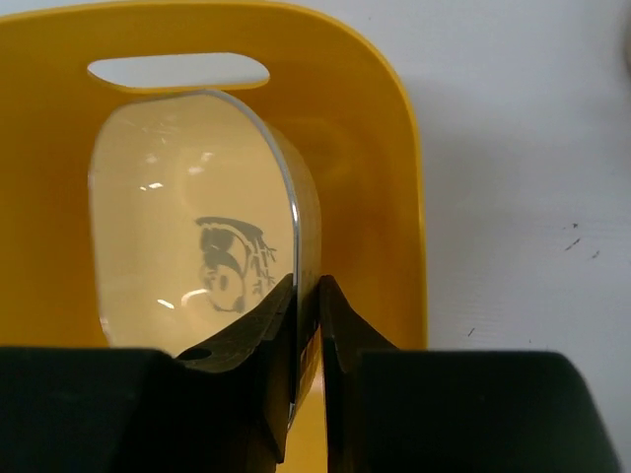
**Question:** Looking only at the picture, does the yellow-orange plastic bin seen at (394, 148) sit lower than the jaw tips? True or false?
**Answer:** false

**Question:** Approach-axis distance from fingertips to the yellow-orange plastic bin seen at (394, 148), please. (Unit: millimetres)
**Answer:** about 40 mm

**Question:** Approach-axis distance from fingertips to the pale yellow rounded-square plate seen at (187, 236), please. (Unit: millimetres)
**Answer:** about 57 mm

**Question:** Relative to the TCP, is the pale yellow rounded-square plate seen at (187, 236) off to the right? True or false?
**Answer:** false

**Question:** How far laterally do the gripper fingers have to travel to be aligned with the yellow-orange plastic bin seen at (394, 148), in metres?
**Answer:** 0.033 m right

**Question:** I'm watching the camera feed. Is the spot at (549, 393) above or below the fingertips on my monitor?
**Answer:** below

